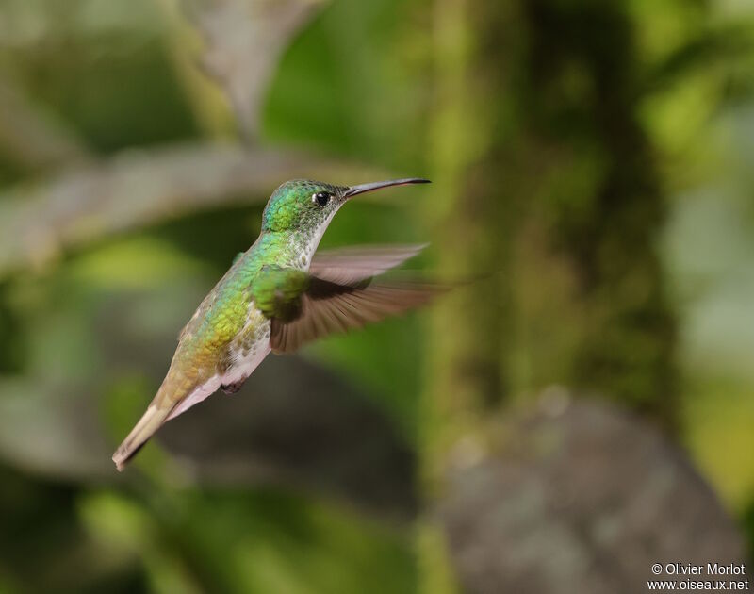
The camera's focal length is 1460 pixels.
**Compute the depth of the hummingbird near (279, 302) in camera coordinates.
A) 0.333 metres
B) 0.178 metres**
A)

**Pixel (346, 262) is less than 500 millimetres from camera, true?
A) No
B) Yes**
B)

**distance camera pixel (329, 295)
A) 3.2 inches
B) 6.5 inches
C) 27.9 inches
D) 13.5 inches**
D)

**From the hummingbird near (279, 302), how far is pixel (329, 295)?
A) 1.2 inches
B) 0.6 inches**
B)

